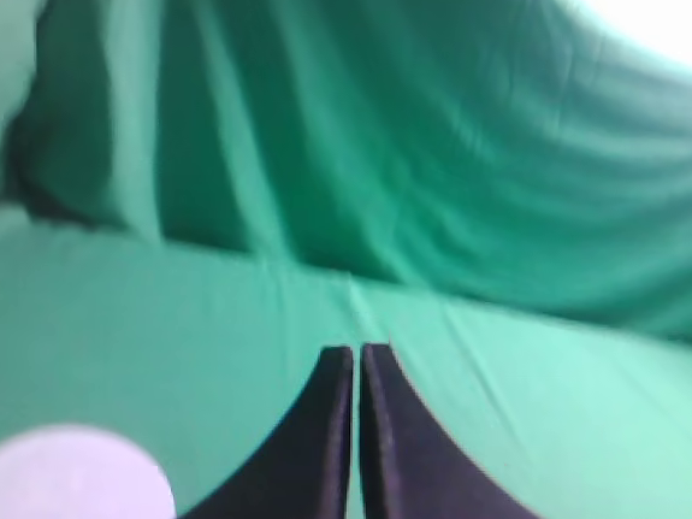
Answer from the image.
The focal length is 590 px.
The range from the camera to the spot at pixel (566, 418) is 62.1 cm.
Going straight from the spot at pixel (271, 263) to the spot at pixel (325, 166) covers 14.6 cm.
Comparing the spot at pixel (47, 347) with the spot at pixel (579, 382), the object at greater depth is the spot at pixel (579, 382).
